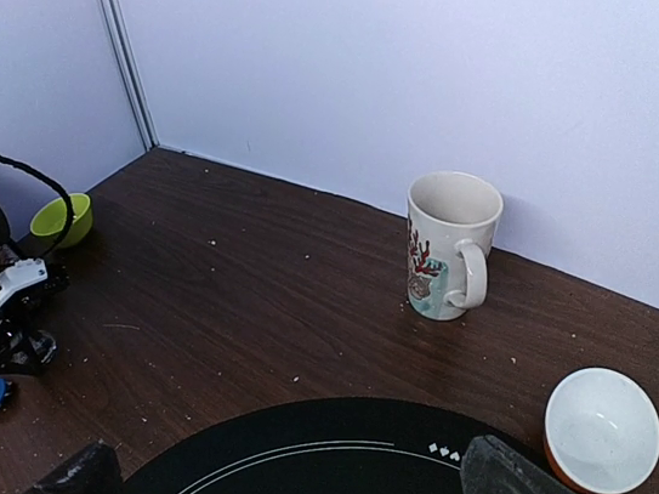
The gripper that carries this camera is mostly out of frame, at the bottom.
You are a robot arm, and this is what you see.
> How far left or right of the fingertips is the mug at column 454, row 206?
Right 16.9 cm
> How far ahead of the fingertips is the mug at column 454, row 206, measured along the gripper's pointing direction?
31.5 cm
